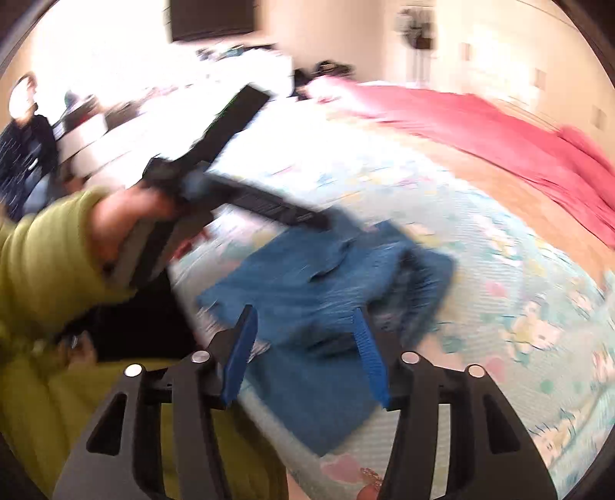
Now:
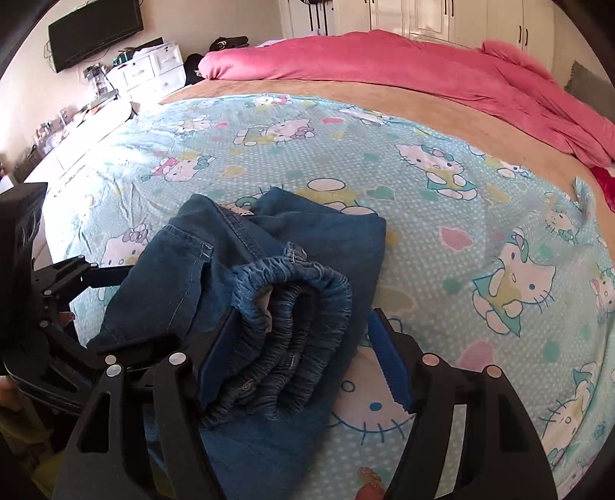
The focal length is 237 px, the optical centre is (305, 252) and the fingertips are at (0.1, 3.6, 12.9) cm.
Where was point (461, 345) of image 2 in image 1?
[484, 354]
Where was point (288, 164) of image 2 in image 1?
[394, 206]
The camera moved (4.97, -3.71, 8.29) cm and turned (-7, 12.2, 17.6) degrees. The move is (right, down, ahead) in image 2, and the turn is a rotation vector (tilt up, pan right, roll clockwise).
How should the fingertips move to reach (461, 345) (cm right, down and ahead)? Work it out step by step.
Same point in image 1: (484, 354)
Lens distortion: too large to triangulate
Depth: about 12.4 cm
Right of the camera: about 10.5 cm
Down from the camera: about 6.2 cm
From the fingertips = (right, down, depth) - fingertips = (10.5, 6.2, 12.4) - (0.1, 3.6, 12.9) = (10.4, 2.6, -0.5) cm
Is that point where the fingertips would close? no
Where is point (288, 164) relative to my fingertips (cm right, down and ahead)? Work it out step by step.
Same point in image 1: (394, 206)
Lens distortion: too large to triangulate
Depth: about 26.8 cm
Right of the camera: about -2.0 cm
Down from the camera: about -10.5 cm
From the fingertips = (right, down, depth) - fingertips = (-2.0, -10.5, 26.8) - (0.1, 3.6, 12.9) = (-2.1, -14.1, 13.9) cm
Is that point where the fingertips would close? no
